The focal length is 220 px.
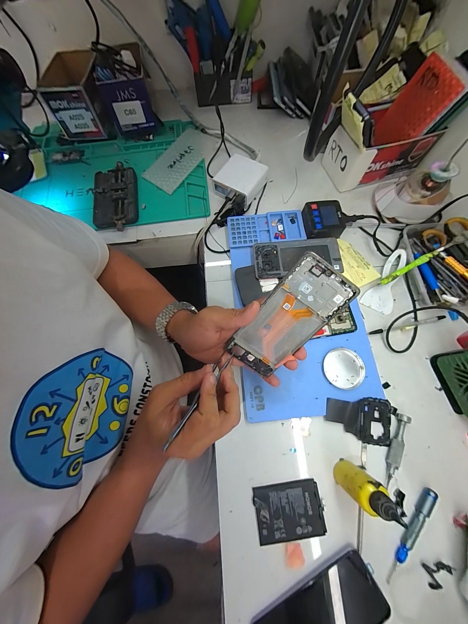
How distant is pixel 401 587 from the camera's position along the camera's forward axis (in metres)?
0.287

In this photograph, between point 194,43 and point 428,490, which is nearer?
point 428,490

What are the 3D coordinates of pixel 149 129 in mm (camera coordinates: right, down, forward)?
(-205, -442, 525)

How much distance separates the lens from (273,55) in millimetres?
566

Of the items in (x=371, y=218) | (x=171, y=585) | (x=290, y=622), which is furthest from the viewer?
(x=171, y=585)

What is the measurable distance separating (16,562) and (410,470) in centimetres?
47.0

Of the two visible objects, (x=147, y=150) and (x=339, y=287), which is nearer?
(x=339, y=287)

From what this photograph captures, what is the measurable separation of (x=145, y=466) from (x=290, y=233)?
1.436 feet

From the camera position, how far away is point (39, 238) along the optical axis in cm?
22.9

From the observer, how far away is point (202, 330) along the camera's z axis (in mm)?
260

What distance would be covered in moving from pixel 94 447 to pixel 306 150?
54.8 centimetres

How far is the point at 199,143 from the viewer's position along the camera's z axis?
509 millimetres

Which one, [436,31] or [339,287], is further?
[436,31]

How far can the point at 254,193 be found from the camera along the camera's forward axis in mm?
467

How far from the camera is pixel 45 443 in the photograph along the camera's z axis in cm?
20.6

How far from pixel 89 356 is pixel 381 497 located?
1.182 ft

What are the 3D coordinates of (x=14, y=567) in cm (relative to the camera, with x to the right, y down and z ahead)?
(-19.3, 22.5, 19.1)

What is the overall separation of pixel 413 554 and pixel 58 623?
0.435 m

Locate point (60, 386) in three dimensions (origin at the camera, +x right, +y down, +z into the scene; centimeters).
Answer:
(-17.6, 7.5, 22.1)

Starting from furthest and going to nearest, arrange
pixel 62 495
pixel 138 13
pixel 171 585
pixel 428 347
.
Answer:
1. pixel 171 585
2. pixel 138 13
3. pixel 428 347
4. pixel 62 495

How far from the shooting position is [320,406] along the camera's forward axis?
1.116ft

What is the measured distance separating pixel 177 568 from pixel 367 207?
1.451 metres

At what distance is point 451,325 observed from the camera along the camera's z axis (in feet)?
1.253
